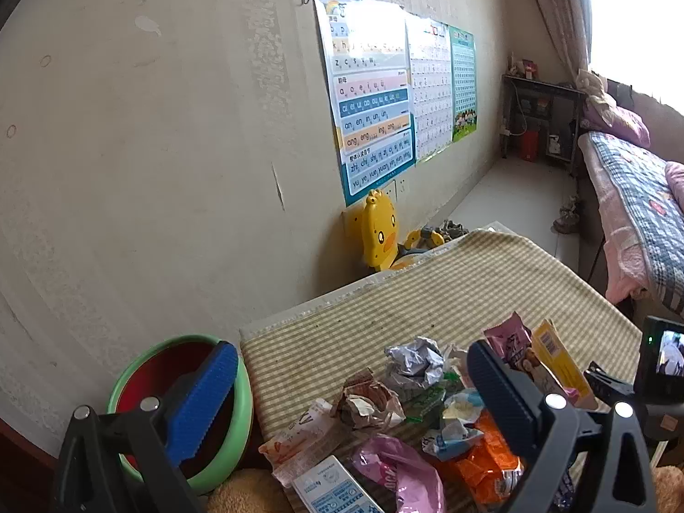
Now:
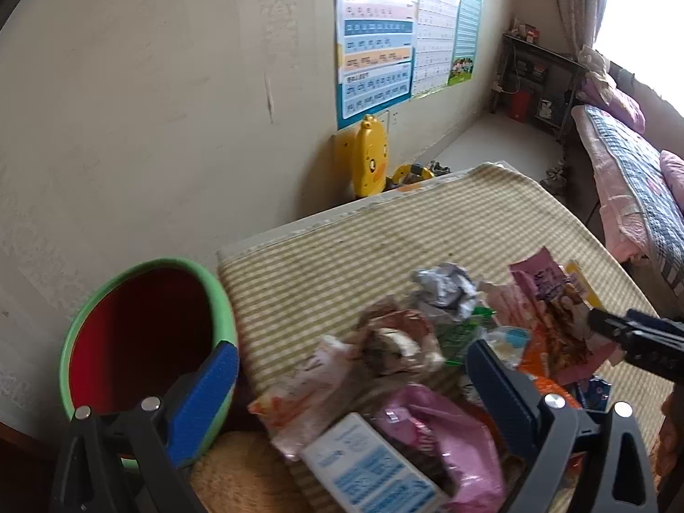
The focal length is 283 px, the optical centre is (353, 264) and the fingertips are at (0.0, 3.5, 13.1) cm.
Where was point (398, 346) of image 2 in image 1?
[357, 408]
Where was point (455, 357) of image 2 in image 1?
[418, 415]
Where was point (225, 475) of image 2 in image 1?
[237, 496]
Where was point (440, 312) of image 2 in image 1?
[407, 380]
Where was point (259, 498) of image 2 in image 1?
out of view
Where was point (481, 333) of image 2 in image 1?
[443, 395]
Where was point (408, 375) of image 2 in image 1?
[374, 429]
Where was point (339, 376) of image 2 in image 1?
[325, 429]
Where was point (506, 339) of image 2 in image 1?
[468, 400]
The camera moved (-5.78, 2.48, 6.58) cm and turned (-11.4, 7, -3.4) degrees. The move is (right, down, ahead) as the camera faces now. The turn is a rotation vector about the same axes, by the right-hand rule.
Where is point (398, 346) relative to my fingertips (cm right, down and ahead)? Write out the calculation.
In image 1: (357, 408)
Lens distortion: large, but it mostly cancels out here
Without the rotation = (357, 408) rotated by (11.4, -7, 3.4) degrees = (317, 343)
Parallax in x = 317 - 398 = -81 px
Pixels from centre = 317 - 353 = -36 px
Depth = (focal length * move right - pixels from centre * move ahead) / parallax = (283 * (-5.78) - (-36) * 6.58) / (-81) = (-1635.74 - (-236.88)) / (-81) = -1398.86 / (-81) = 17.3 cm
Right of the camera: about 2.9 cm
Down from the camera: about 5.2 cm
Offset = (right, down, depth) - fingertips = (2.9, 5.2, 17.3) - (0.0, 3.5, 13.1) = (2.9, 1.7, 4.2) cm
Between the fingers? no
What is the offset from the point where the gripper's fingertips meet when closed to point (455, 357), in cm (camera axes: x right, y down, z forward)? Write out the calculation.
In image 1: (418, 415)
Lens distortion: large, but it mostly cancels out here
Without the rotation = (418, 415) rotated by (11.4, -7, 3.4) degrees = (372, 349)
Parallax in x = 372 - 455 = -83 px
Pixels from centre = 372 - 353 = 19 px
Depth = (focal length * move right - pixels from centre * move ahead) / parallax = (283 * (-5.78) - 19 * 6.58) / (-83) = (-1635.74 - 125.02) / (-83) = -1760.76 / (-83) = 21.2 cm
Right of the camera: about 8.3 cm
Down from the camera: about 7.6 cm
Offset = (right, down, depth) - fingertips = (8.3, 7.6, 21.2) - (0.0, 3.5, 13.1) = (8.3, 4.1, 8.1) cm
Between the fingers? no
